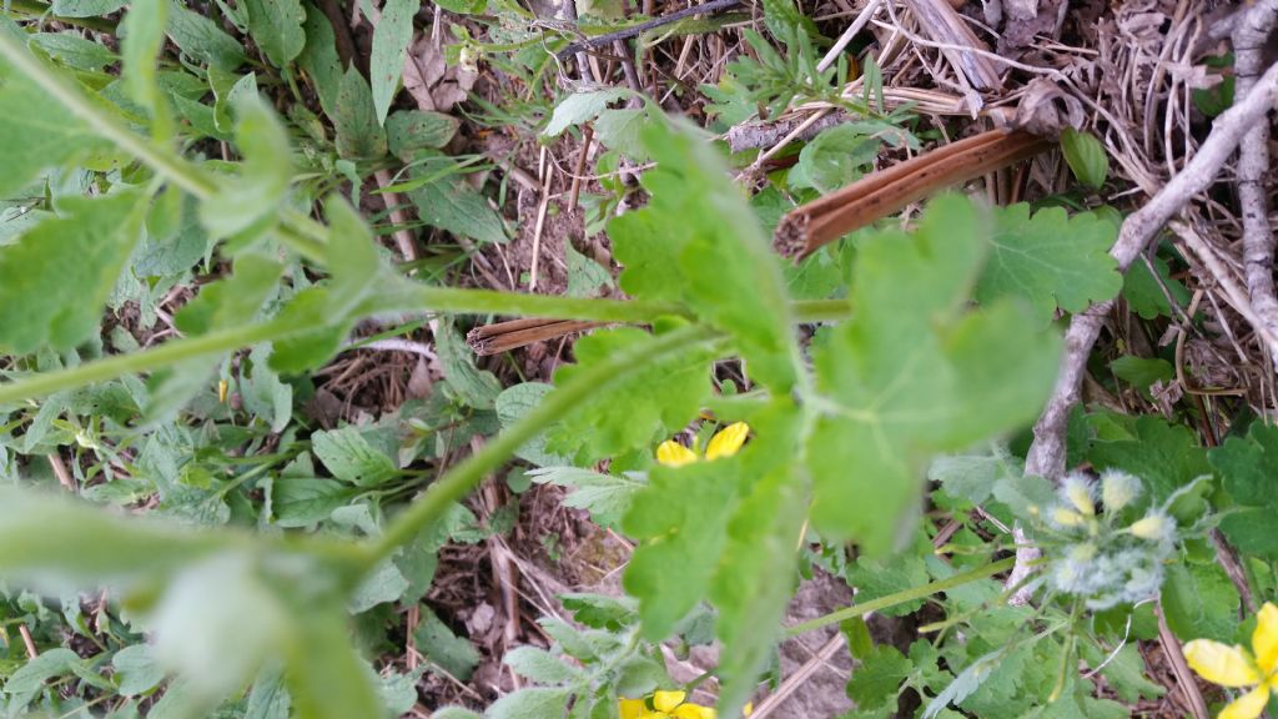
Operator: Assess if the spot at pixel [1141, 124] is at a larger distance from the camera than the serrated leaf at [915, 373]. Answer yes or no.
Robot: yes
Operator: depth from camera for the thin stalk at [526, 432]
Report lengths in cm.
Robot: 21.3 cm
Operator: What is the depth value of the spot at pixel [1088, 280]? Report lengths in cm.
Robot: 29.6 cm
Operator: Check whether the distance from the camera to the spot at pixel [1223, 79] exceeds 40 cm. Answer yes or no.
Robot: no
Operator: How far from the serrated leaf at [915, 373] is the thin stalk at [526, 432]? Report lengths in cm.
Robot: 6.0 cm
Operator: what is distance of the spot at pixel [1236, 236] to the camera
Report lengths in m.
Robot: 0.318 m
